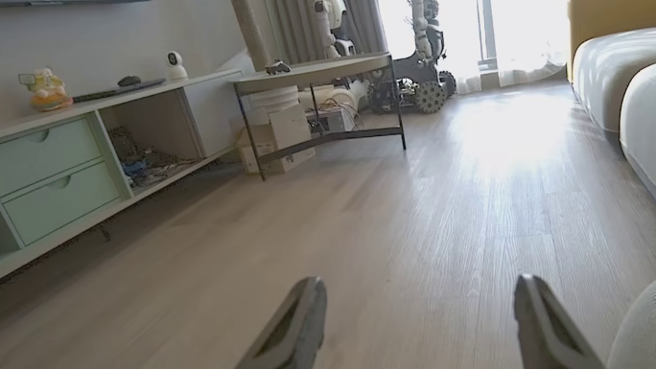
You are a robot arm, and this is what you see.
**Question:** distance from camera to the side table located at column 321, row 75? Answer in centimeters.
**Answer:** 199.9 cm.

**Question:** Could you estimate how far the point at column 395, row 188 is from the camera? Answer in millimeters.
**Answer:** 1784 mm.

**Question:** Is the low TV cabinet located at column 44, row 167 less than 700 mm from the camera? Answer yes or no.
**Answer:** No.

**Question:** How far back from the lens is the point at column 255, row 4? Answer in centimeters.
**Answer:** 347.9 cm.

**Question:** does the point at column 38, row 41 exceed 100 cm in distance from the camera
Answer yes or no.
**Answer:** Yes.

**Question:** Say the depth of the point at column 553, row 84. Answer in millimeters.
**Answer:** 2957 mm.

